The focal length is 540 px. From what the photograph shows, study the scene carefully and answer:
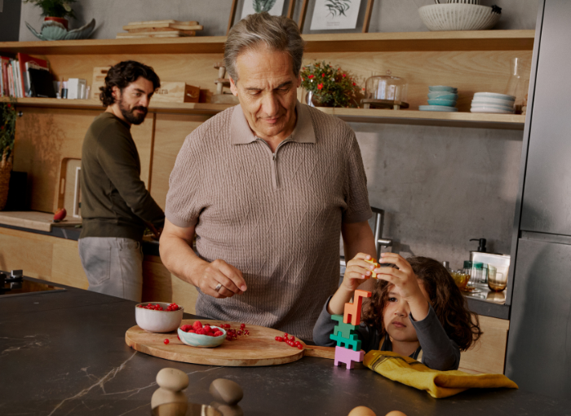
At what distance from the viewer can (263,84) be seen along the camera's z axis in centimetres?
132

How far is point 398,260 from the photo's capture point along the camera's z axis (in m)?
1.11

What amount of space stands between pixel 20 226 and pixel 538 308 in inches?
118

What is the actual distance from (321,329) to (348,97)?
185 centimetres

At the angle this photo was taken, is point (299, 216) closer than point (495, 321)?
Yes

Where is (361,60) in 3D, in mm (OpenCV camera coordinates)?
(424, -818, 3010)

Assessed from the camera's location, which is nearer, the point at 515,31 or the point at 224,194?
the point at 224,194

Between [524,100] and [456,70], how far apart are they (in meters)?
0.41

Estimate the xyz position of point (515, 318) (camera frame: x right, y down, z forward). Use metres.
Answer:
(0.93, 0.44, 2.18)

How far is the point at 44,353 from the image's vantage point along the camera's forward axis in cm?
110

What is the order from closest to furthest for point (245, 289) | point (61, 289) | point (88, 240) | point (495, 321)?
point (245, 289), point (61, 289), point (495, 321), point (88, 240)

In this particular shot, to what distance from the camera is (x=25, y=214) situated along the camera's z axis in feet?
12.2

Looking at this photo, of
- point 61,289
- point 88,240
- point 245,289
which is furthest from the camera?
point 88,240

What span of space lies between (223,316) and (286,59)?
71 centimetres

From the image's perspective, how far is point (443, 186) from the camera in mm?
2826

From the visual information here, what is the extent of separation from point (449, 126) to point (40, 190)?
3025 millimetres

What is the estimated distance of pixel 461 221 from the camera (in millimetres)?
2785

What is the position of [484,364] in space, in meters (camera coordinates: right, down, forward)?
(0.81, 0.64, 2.21)

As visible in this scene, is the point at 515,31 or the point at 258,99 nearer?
the point at 258,99

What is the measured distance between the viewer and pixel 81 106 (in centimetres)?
376

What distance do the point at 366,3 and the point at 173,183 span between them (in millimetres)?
1878

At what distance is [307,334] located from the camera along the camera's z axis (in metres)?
1.52

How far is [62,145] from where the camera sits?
4027 mm
